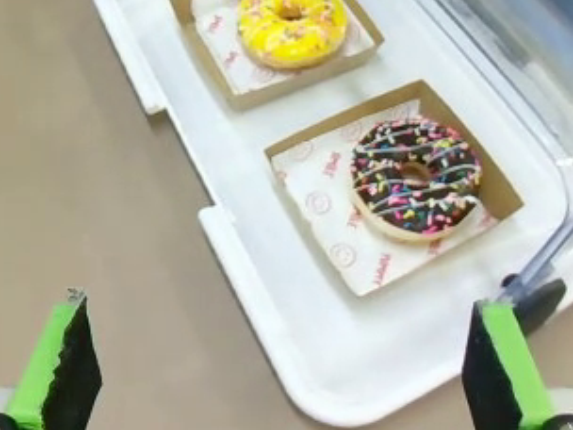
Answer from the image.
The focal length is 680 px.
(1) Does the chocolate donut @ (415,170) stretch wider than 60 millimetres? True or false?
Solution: True.
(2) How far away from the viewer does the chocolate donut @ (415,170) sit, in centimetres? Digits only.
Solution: 45.9
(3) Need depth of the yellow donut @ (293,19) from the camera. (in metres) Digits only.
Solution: 0.562
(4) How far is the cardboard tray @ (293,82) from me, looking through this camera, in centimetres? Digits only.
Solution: 53.5
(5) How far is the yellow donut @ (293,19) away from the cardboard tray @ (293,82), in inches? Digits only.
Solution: 2.4
